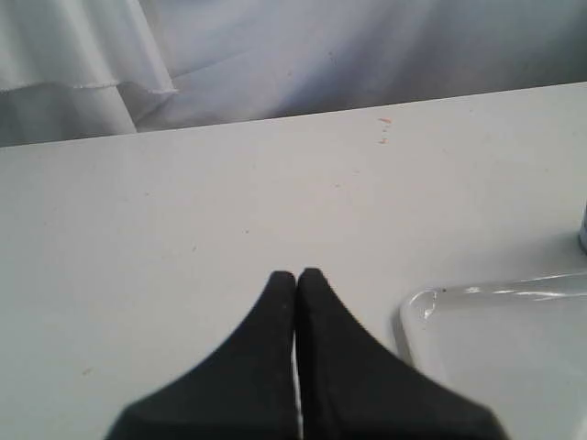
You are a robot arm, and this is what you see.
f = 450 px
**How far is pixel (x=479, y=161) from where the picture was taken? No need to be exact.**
506 mm from the camera.

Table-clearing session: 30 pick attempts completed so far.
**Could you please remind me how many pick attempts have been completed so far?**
So far, 30 pick attempts have been completed.

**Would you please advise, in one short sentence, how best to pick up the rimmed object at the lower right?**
Please grip it gently by its rim and keep it level so that nothing inside slides out.

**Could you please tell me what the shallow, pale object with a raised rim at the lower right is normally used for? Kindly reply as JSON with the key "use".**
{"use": "holding or carrying items"}

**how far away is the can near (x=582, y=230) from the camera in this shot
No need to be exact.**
It's about 372 mm away.

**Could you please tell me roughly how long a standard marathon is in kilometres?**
A standard marathon is about 42.2 kilometres long.

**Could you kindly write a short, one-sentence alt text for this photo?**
A dark gripper reaches over a mostly bare white surface, with a shallow pale tray at the lower right and grey fabric behind.

